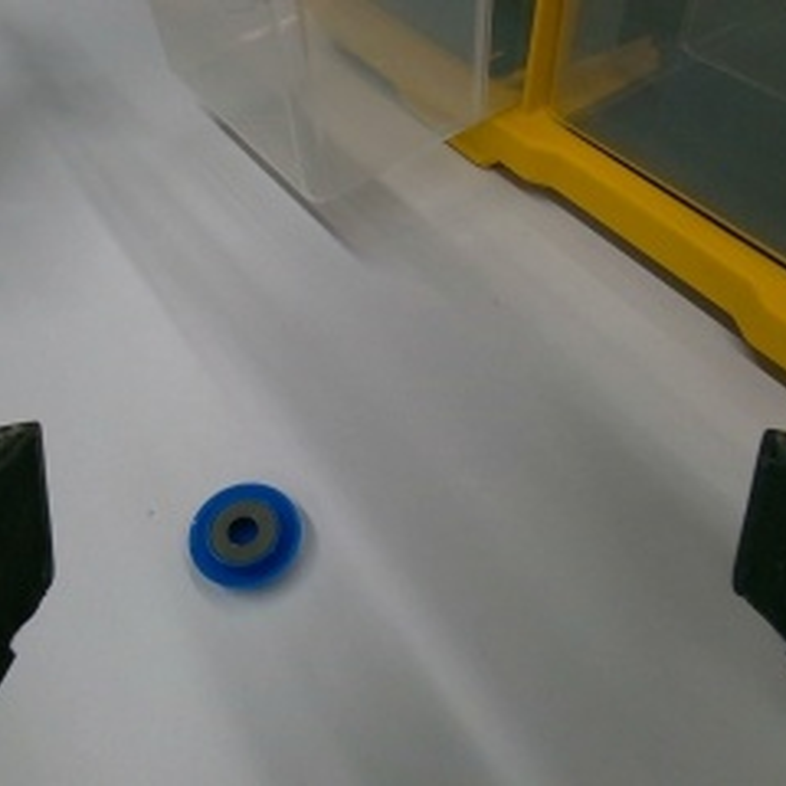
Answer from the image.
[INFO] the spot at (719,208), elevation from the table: 2.9 centimeters.
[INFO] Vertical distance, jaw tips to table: 8.1 centimeters.
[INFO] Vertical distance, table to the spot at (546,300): 0.0 centimeters.
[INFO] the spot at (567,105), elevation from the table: 3.2 centimeters.
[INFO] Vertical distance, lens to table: 17.6 centimeters.
